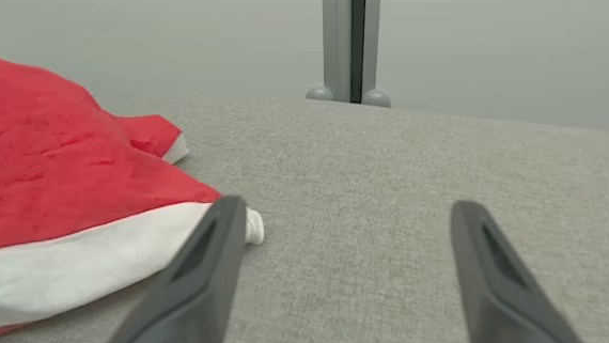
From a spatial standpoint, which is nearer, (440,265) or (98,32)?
(440,265)

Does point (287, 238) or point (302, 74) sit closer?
point (287, 238)

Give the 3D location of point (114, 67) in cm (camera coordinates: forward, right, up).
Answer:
(77.0, -26.6, 14.7)

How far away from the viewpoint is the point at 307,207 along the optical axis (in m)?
0.270

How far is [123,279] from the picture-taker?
0.213 m

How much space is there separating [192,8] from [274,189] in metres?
0.480

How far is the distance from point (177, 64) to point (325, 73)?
20.7cm

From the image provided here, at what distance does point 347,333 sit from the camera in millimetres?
201

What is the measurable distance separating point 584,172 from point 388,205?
128mm

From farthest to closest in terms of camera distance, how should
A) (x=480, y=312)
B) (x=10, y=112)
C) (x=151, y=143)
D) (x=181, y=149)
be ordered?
1. (x=181, y=149)
2. (x=151, y=143)
3. (x=10, y=112)
4. (x=480, y=312)

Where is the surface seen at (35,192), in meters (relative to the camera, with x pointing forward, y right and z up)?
(0.218, -0.107, -0.009)

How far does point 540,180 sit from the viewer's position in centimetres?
29.2

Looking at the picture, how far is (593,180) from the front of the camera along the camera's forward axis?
29.2 centimetres

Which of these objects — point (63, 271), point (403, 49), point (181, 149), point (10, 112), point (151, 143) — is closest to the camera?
point (63, 271)

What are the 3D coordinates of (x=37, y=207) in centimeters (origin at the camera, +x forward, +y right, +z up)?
(21.6, -10.5, -1.4)

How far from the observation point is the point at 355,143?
334 mm

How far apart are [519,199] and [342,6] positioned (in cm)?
44.1

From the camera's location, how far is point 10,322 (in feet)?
0.668

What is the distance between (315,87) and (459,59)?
0.193m

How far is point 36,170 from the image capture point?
8.71 inches

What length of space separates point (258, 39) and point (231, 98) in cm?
31.2

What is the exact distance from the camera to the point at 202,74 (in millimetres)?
739

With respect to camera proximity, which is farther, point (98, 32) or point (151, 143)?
point (98, 32)
